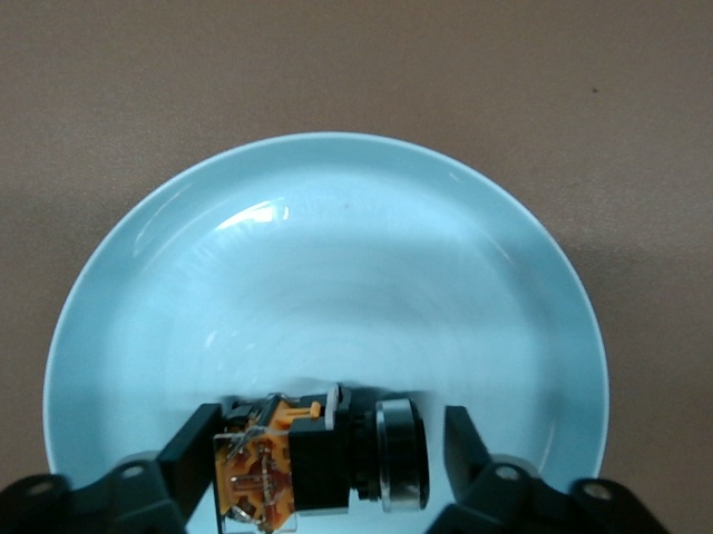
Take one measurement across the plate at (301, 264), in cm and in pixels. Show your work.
Real size ≈ 17.5 cm
Opposite edges: (55, 333), (599, 333)
Apparent size = 599 - 55 = 544 px
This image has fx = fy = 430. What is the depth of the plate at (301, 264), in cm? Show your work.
Depth = focal length · real size / apparent size = 430 · 17.5 / 544 = 13.8 cm
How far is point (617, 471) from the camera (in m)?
0.171
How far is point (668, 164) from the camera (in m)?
0.160
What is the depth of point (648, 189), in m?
0.160
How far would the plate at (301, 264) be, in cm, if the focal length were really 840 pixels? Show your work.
Depth = focal length · real size / apparent size = 840 · 17.5 / 544 = 27.0 cm
